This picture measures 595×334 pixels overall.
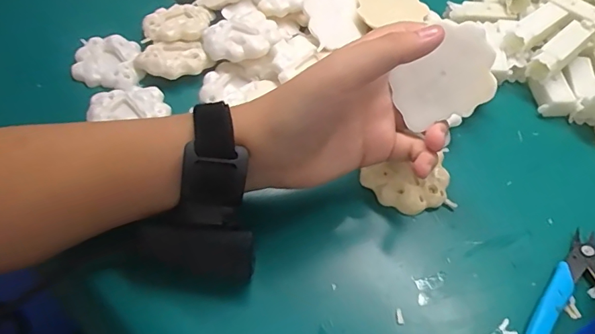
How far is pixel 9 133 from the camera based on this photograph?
0.910 ft

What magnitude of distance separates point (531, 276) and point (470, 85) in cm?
13.2

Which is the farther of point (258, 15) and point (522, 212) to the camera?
point (258, 15)

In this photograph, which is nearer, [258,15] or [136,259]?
[136,259]

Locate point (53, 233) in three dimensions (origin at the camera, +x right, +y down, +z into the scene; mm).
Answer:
(-146, 40, 279)

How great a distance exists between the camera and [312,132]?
0.834ft

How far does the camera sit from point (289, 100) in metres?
0.253

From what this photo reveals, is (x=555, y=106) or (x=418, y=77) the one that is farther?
(x=555, y=106)

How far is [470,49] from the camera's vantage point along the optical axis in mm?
278

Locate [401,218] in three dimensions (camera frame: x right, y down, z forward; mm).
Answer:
(73, 36, 327)

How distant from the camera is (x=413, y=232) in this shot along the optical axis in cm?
32.0

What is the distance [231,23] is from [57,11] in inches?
10.49

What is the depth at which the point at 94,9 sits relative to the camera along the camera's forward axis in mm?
537

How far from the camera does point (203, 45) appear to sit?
0.389 metres

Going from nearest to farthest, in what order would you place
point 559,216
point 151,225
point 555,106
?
point 151,225, point 559,216, point 555,106

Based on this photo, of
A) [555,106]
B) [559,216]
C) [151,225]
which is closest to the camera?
[151,225]

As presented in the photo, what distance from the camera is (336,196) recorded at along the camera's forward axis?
33.8cm

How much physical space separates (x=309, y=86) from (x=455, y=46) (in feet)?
0.324

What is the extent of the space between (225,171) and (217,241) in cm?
4.6

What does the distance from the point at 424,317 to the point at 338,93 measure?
15.0cm

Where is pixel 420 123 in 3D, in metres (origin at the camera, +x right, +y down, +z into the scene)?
(0.078, -0.028, 0.295)

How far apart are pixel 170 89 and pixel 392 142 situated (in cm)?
19.3

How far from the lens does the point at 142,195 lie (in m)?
0.274
